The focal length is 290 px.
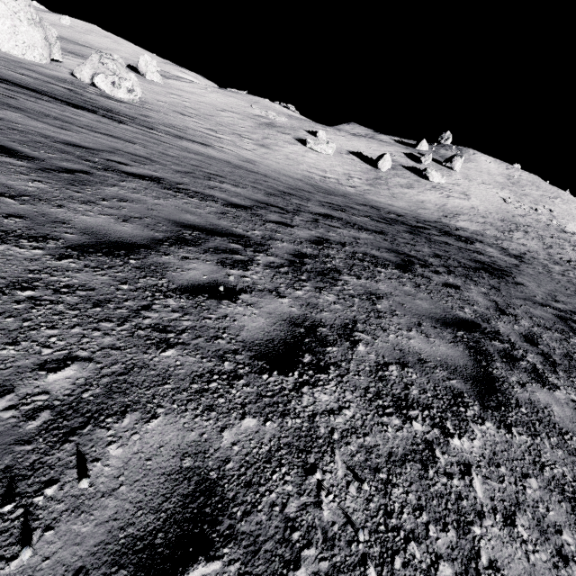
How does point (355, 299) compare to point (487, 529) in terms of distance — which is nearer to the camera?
point (487, 529)

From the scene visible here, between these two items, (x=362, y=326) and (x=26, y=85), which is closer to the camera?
(x=362, y=326)

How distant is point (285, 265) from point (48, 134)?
7.20 metres

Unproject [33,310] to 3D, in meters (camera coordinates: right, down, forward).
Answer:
(-1.67, 0.15, 1.89)

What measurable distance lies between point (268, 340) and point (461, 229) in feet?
91.2

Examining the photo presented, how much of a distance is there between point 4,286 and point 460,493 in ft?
10.7

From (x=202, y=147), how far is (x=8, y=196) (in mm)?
17413

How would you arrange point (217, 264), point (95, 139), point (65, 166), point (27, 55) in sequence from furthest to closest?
1. point (27, 55)
2. point (95, 139)
3. point (65, 166)
4. point (217, 264)

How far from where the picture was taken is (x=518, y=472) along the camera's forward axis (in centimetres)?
204

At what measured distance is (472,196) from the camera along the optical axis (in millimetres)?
40094

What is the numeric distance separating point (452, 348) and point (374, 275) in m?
2.06

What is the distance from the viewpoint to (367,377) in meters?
2.45

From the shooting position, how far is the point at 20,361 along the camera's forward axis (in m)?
1.55

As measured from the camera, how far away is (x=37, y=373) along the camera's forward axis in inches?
59.9

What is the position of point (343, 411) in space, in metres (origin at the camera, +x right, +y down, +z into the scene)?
(0.38, 0.86, 2.00)

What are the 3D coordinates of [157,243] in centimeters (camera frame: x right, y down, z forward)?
(-156, -53, 345)

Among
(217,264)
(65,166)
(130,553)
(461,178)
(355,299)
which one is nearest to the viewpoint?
(130,553)

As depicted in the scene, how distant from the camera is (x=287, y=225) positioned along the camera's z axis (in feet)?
22.0

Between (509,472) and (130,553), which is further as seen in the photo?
(509,472)

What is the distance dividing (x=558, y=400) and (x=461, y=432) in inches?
78.8

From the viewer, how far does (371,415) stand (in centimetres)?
206

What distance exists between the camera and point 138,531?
1.10 metres

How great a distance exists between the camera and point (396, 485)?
163cm
